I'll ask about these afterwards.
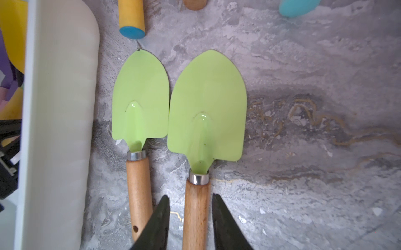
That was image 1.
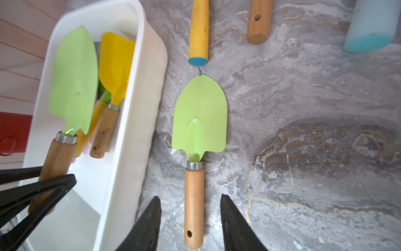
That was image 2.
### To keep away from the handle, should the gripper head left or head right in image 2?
left

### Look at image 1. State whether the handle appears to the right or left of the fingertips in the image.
left

